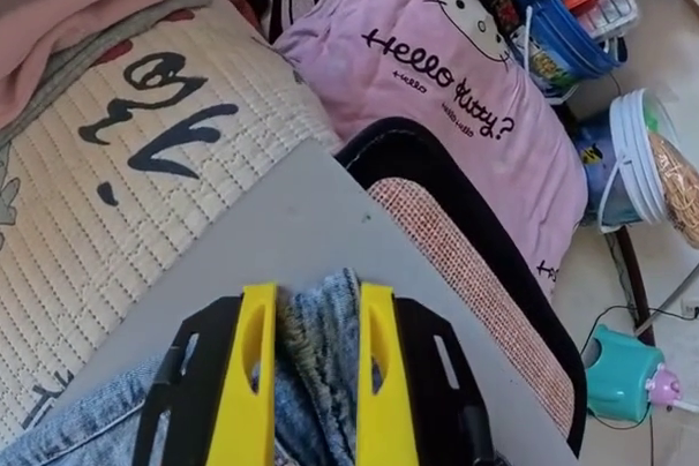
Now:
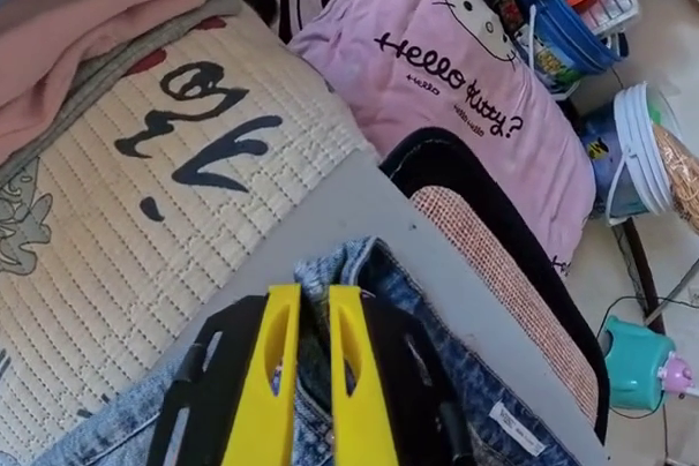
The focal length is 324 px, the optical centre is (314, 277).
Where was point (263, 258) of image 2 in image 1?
[210, 244]
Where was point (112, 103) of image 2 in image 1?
[80, 92]
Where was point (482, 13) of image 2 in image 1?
[475, 12]
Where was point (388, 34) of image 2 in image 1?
[375, 30]
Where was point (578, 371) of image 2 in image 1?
[551, 379]
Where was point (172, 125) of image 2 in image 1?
[131, 113]
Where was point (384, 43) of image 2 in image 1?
[371, 39]
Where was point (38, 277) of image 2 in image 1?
[4, 256]
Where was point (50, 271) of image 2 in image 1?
[14, 251]
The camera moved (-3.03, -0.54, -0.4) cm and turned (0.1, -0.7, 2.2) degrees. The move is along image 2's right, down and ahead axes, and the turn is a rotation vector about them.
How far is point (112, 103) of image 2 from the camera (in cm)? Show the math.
Match in image 1: (80, 92)
Lens distortion: too large to triangulate
Estimated depth ≈ 17.6 cm
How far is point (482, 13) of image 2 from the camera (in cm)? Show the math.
Match in image 1: (475, 12)
Lens distortion: too large to triangulate
Estimated depth ≈ 43.1 cm
